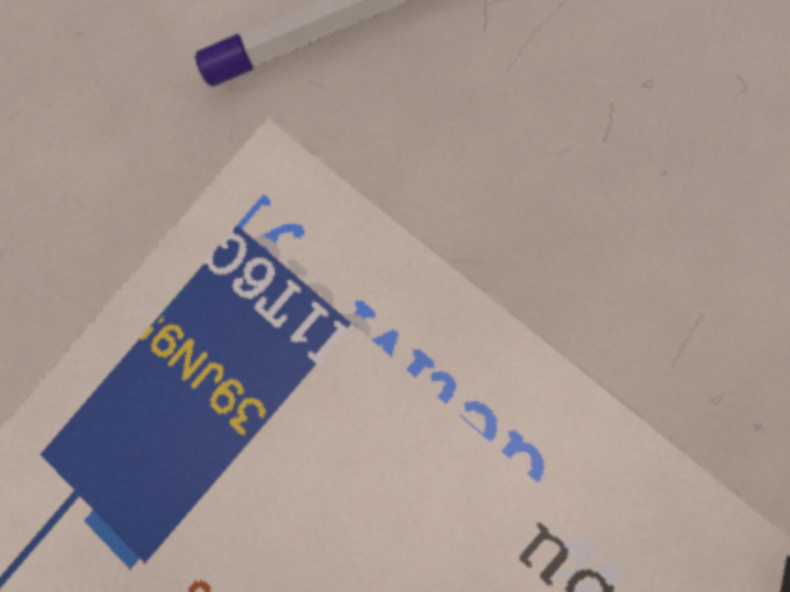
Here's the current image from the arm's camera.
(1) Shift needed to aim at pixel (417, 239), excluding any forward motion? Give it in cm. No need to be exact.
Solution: right: 1 centimetre; up: 4 centimetres
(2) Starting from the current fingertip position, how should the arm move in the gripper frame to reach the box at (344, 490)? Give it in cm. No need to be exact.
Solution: left: 1 centimetre; up: 0 centimetres; forward: 2 centimetres
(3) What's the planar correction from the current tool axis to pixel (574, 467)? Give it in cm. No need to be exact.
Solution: right: 3 centimetres; up: 1 centimetre
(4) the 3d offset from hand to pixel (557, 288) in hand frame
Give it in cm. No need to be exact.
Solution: right: 5 centimetres; up: 2 centimetres; forward: 10 centimetres
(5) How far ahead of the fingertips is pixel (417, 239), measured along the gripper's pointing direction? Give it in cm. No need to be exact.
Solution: 4 centimetres
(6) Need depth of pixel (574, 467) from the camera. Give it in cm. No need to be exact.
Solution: 12 centimetres
